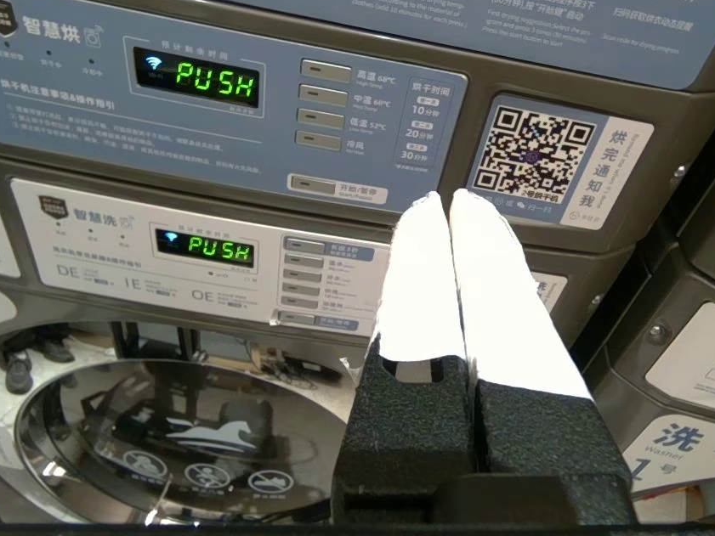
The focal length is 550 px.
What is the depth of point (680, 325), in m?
0.438
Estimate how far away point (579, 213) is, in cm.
37.6
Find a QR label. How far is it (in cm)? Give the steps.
Pixel: (537, 142)
Edge pixels: (485, 144), (579, 165)
Size in pixels = sqrt((579 - 485)^2 + (165 - 144)^2) = 96 px
Actual size: about 6.3 cm
Depth = focal length * actual size / size in pixels = 550 * 6.3 / 96 = 36.1 cm
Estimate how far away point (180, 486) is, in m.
0.672
